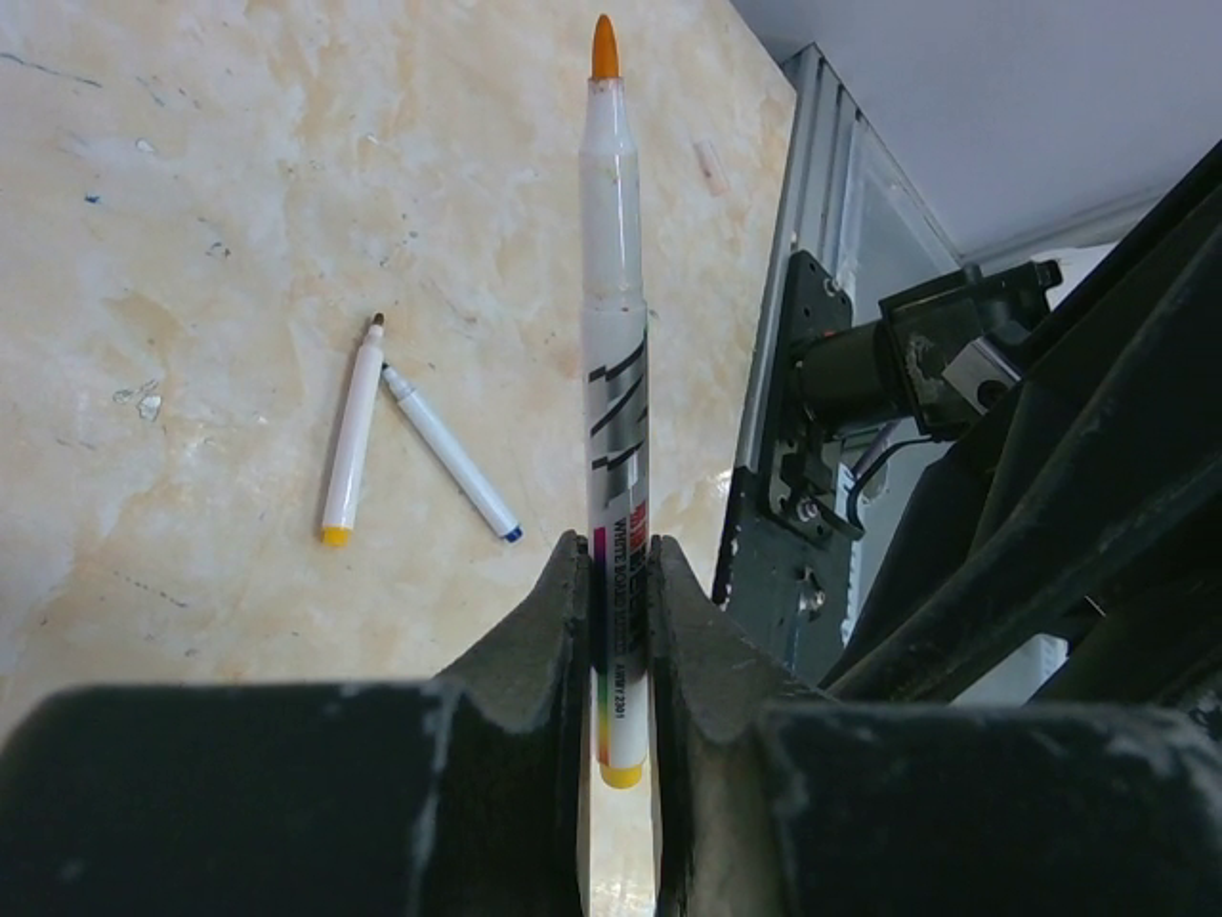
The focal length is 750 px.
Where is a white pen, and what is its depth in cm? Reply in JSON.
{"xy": [413, 405], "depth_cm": 27.7}
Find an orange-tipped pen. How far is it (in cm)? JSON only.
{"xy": [604, 67], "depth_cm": 9.3}
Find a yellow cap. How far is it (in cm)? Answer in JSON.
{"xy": [621, 778], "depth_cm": 14.1}
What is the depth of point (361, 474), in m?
0.264
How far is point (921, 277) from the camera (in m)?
0.668
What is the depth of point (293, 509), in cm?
24.5
